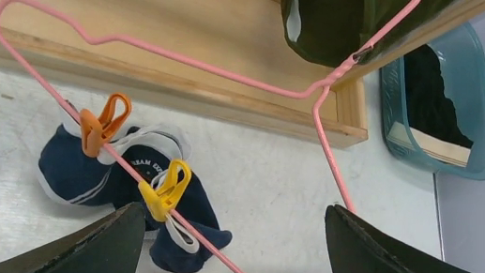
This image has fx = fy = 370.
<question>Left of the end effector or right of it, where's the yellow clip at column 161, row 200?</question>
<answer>left</answer>
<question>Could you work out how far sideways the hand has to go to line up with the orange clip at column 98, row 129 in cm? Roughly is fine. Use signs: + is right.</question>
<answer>-10</answer>
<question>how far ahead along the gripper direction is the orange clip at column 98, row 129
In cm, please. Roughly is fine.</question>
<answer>10</answer>
